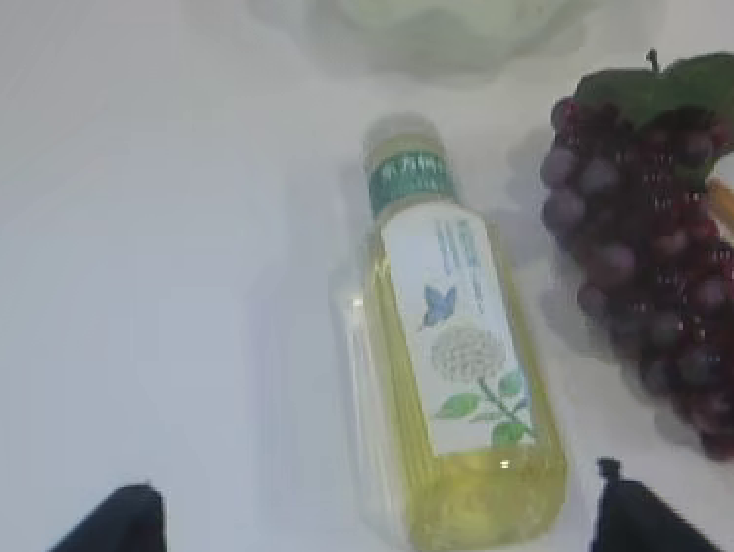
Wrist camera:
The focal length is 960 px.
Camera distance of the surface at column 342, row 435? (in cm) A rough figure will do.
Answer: 41 centimetres
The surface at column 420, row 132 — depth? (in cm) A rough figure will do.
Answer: 46 centimetres
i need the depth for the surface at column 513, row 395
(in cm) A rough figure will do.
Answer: 35 centimetres
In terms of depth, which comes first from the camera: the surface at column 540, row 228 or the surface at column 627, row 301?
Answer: the surface at column 627, row 301
